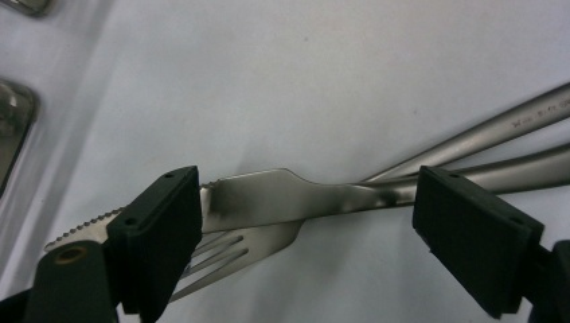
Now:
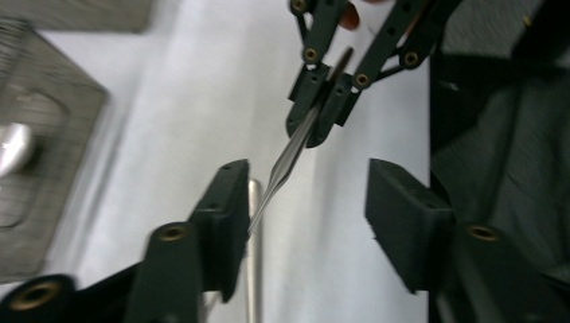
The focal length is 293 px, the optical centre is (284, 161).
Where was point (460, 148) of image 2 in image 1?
out of view
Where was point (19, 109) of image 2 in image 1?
out of view
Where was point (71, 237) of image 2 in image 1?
out of view
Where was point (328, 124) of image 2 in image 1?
moved
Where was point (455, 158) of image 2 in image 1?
out of view
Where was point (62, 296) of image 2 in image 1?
on the gripper
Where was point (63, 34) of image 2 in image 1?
out of view
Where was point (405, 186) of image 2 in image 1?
on the gripper
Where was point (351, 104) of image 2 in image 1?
moved
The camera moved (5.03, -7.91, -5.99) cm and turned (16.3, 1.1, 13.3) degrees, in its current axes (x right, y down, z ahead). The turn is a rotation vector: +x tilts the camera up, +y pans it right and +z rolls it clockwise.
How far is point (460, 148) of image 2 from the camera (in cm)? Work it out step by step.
In image 1: out of view, so can't triangulate
Estimated depth ~ 26.6 cm
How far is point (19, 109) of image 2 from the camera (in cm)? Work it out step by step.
In image 1: out of view, so can't triangulate
Estimated depth ~ 16.7 cm
